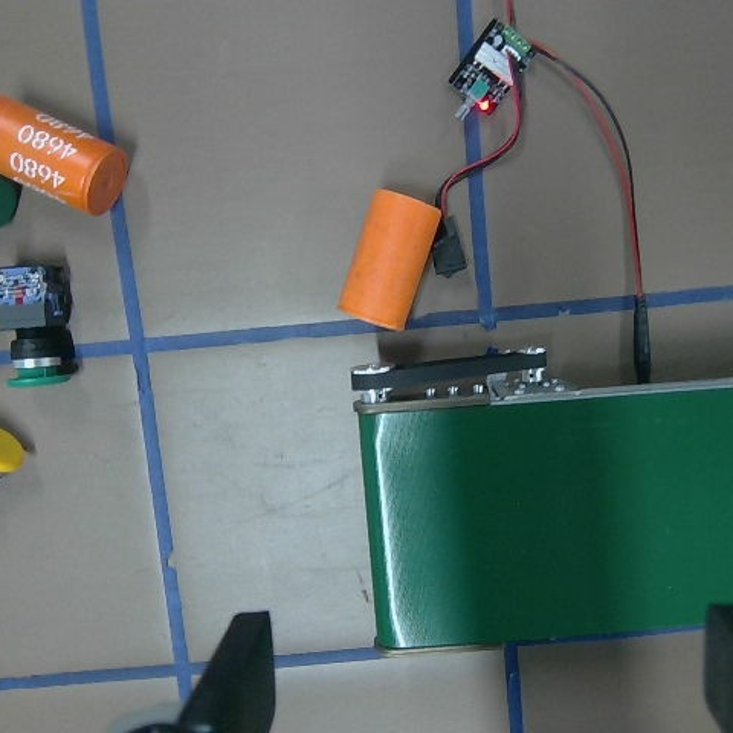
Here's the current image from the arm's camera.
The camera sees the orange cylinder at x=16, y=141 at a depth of 16.6 in.
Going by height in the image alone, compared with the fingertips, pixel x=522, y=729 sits lower.
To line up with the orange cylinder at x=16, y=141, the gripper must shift left.
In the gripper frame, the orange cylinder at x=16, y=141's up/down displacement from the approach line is 6.4 in up.
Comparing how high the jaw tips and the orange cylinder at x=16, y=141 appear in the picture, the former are lower.
